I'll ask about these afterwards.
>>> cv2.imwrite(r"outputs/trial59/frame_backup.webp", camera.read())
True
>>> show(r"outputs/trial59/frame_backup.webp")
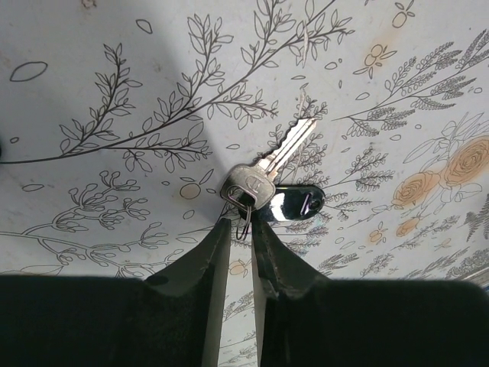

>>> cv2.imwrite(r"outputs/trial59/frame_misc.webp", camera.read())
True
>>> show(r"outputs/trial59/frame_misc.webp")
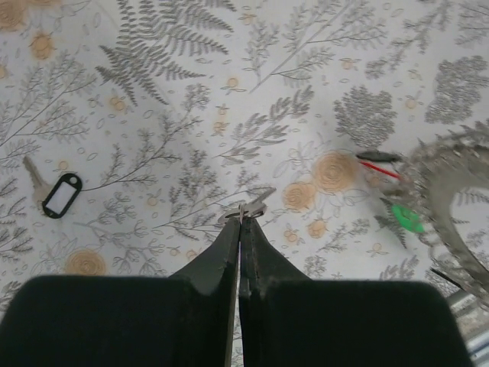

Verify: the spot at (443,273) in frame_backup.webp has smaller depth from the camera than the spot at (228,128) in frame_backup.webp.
No.
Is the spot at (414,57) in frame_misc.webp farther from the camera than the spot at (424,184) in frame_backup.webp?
Yes.
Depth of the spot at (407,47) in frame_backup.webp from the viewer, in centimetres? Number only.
12
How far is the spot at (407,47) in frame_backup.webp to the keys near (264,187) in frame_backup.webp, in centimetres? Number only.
8
